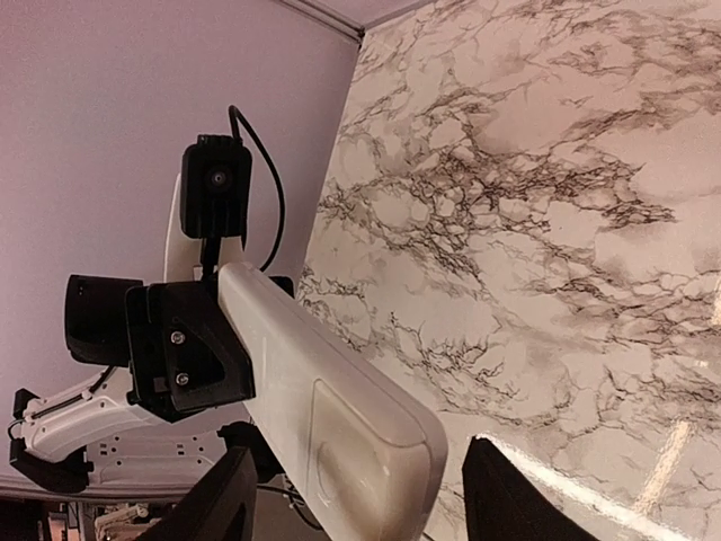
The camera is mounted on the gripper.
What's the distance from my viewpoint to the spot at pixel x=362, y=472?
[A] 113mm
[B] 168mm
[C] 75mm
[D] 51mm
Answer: C
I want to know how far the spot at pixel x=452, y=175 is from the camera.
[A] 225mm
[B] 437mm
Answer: B
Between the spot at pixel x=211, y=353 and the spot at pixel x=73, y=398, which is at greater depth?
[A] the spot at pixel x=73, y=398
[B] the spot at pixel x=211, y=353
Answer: A
